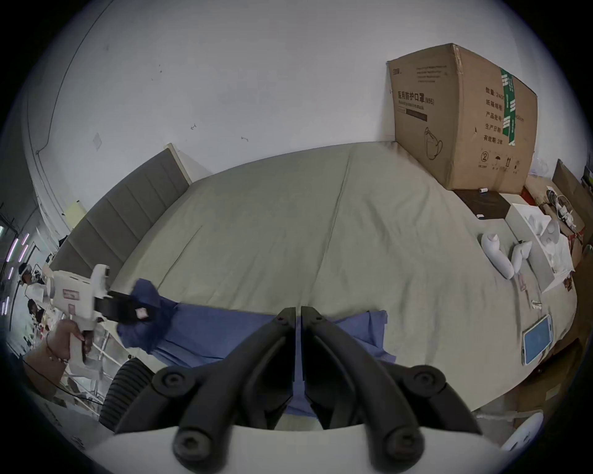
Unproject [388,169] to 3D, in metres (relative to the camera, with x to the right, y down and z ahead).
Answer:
(0.359, -0.263, 0.591)

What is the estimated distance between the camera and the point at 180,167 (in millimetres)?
1088

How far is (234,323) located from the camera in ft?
0.98

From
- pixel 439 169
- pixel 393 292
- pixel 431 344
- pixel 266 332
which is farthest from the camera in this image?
pixel 439 169

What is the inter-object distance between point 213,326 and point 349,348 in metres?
0.33

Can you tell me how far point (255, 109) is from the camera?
835 millimetres

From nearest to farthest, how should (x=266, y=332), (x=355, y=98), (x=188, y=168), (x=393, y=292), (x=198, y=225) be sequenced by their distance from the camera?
(x=266, y=332)
(x=393, y=292)
(x=198, y=225)
(x=355, y=98)
(x=188, y=168)

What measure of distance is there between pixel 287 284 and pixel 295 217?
0.710ft

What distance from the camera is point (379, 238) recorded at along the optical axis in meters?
0.37

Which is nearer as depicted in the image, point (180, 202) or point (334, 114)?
point (334, 114)

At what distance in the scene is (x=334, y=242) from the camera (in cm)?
40.0

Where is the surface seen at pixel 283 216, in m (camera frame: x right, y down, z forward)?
(-0.038, -0.064, 0.522)

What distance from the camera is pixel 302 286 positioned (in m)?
0.34

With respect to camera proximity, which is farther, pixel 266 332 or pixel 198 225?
pixel 198 225

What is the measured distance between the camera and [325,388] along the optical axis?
65mm

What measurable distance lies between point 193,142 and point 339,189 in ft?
3.60

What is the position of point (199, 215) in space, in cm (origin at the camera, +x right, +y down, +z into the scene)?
(-42.5, -9.6, 69.5)

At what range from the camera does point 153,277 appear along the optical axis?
18.59 inches

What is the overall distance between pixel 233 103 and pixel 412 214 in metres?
1.09

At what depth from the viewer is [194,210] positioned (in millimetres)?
756

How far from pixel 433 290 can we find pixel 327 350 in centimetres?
31.1

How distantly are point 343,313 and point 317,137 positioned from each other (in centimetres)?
97.8

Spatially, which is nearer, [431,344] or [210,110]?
[431,344]
